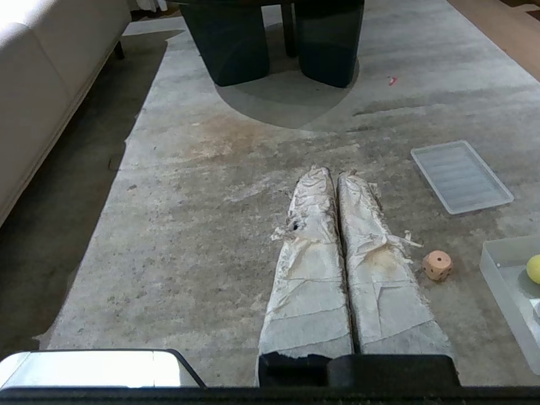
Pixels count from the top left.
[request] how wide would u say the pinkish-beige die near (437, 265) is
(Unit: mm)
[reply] It's about 64 mm across.
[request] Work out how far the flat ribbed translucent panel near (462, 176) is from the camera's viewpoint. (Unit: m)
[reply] That's 1.035 m.
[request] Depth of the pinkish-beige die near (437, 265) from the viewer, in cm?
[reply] 79.0 cm or so.
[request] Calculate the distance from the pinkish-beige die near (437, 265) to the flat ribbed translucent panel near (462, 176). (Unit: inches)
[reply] About 14.4 in, straight-line.
